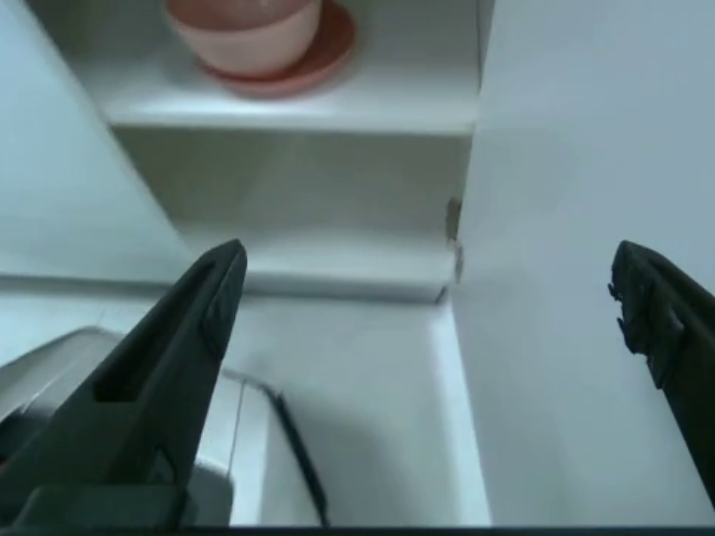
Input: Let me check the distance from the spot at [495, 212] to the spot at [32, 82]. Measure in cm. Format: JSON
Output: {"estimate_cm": 38.9}
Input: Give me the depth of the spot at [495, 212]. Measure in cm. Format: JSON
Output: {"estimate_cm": 40.6}
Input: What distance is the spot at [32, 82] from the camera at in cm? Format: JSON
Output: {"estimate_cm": 40.6}
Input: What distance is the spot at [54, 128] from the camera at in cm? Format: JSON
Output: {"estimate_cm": 45.4}
